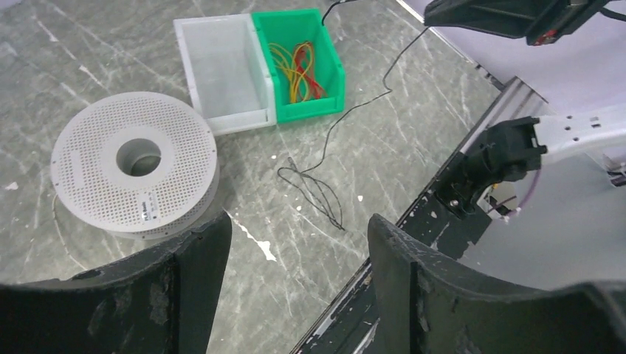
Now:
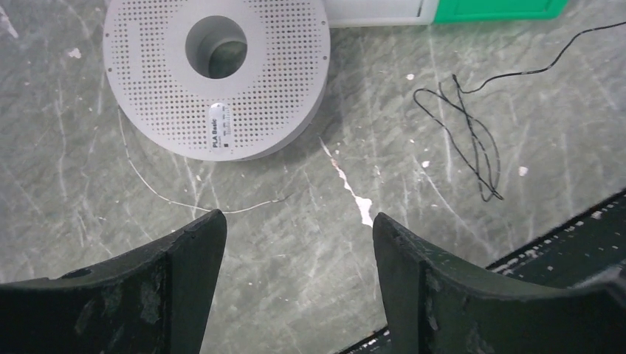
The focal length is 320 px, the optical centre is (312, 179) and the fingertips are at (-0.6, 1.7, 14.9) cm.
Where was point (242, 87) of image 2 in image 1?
[161, 177]
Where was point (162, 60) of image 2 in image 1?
[99, 171]
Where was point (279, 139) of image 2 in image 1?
[193, 205]
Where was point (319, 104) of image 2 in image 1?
[217, 184]
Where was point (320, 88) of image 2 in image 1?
[214, 169]
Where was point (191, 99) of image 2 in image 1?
[124, 192]
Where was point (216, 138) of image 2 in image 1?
[146, 214]
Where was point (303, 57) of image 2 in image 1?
[200, 153]
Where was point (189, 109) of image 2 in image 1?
[123, 199]
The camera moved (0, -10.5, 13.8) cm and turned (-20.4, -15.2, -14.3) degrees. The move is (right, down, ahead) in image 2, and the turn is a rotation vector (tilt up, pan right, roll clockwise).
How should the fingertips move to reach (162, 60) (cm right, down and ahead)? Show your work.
Match in image 1: (99, 171)
Lens distortion: small
With the camera's turn undone = (99, 171) rotated by (20.4, 15.2, 14.3) degrees = (213, 18)
Parallax in x = 213 − 162 = 51 px
Pixels from centre = 213 − 312 = -99 px
Depth = (focal length × move right − pixels from centre × move ahead) ÷ parallax = (320 × 0 − (-99) × 13.8) ÷ 51 = (0 − (-1366.2)) ÷ 51 = 1366.2 ÷ 51 = 26.8 cm
Right of the camera = (x − centre x) × depth ÷ focal length = (162 − 312) × 26.8 ÷ 320 = -12.6 cm
Down from the camera = (y − centre y) × depth ÷ focal length = (60 − 179) × 26.8 ÷ 320 = -10.0 cm
From the fingertips = (right, down, depth) − fingertips = (-12.6, -10.0, 26.8) − (-0.6, 1.7, 14.9) = (-12.0, -11.7, 11.9) cm
Between the fingers? no
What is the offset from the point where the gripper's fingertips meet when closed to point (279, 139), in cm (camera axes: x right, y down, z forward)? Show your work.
Match in image 1: (193, 205)
Lens distortion: small
With the camera's turn undone = (193, 205) rotated by (20.4, 15.2, 14.3) degrees = (291, 71)
Parallax in y = 71 − 139 = -68 px
Pixels from centre = 71 − 179 = -108 px
Depth = (focal length × move down − pixels from centre × move ahead) ÷ parallax = (320 × (-10.5) − (-108) × 13.8) ÷ (-68) = (-3360 − (-1490.4)) ÷ (-68) = -1869.6 ÷ (-68) = 27.5 cm
Right of the camera = (x − centre x) × depth ÷ focal length = (279 − 312) × 27.5 ÷ 320 = -2.8 cm
Down from the camera = (y − centre y) × depth ÷ focal length = (139 − 179) × 27.5 ÷ 320 = -3.4 cm
From the fingertips = (right, down, depth) − fingertips = (-2.8, -3.4, 27.5) − (-0.6, 1.7, 14.9) = (-2.2, -5.1, 12.6) cm
Between the fingers? no
